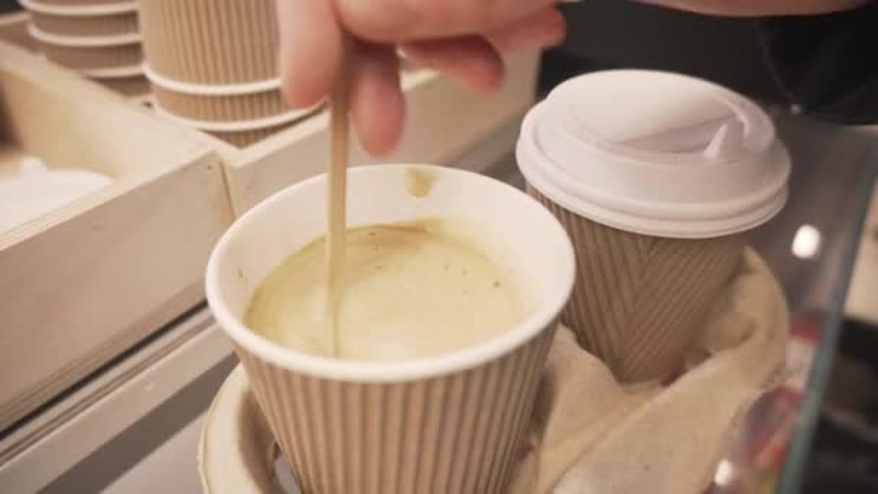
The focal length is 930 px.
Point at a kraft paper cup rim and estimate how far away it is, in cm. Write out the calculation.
Location: (405, 366)
Endpoints: (214, 311), (572, 288)
Apparent size = sqrt((572 - 214)^2 + (311 - 288)^2) = 359 px
Actual size: about 8.6 cm
Depth = focal length * actual size / apparent size = 930 * 8.6 / 359 = 22.3 cm
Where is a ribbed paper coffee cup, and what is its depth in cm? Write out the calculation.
Location: (650, 204)
Endpoints: (644, 380), (656, 74)
Apparent size = sqrt((656 - 644)^2 + (380 - 74)^2) = 306 px
Actual size: about 10.2 cm
Depth = focal length * actual size / apparent size = 930 * 10.2 / 306 = 31.0 cm
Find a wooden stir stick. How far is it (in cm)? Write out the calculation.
Location: (338, 198)
Endpoints: (332, 354), (347, 42)
Apparent size = sqrt((347 - 332)^2 + (354 - 42)^2) = 312 px
Actual size: about 8.2 cm
Depth = focal length * actual size / apparent size = 930 * 8.2 / 312 = 24.4 cm
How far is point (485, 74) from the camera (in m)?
0.247
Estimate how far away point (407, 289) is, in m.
0.278
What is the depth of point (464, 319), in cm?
26.5
